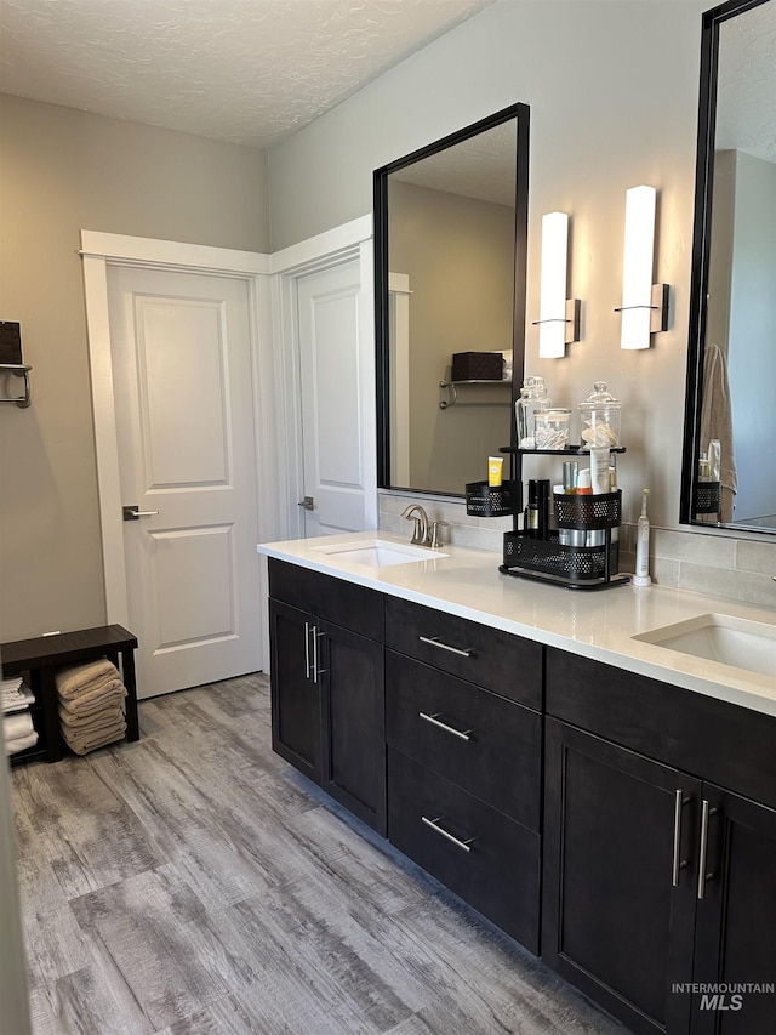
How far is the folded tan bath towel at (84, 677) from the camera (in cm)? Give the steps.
Opposite edges: (56, 690), (116, 667)
Physical size: about 25.7 cm
Size in pixels = sqrt((116 - 56)^2 + (690 - 667)^2) = 64 px
Focal length: about 730 px
Distance from the camera = focal length * physical size / size in pixels = 730 * 25.7 / 64 = 293.1 cm
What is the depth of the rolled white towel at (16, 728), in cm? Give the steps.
Opposite edges: (3, 729), (33, 724)
Physical size: about 11.8 cm
Size in pixels = sqrt((33 - 3)^2 + (729 - 724)^2) = 30 px
Distance from the camera = focal length * physical size / size in pixels = 730 * 11.8 / 30 = 287.1 cm
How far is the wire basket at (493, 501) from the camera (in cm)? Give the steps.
Opposite edges: (465, 501), (522, 497)
Physical size: about 17.9 cm
Size in pixels = sqrt((522 - 465)^2 + (501 - 497)^2) = 57 px
Distance from the camera = focal length * physical size / size in pixels = 730 * 17.9 / 57 = 229.2 cm
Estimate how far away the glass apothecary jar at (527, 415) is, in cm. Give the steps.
Opposite edges: (543, 379), (518, 445)
Physical size: about 21.4 cm
Size in pixels = sqrt((543 - 518)^2 + (445 - 379)^2) = 71 px
Distance from the camera = focal length * physical size / size in pixels = 730 * 21.4 / 71 = 220.0 cm
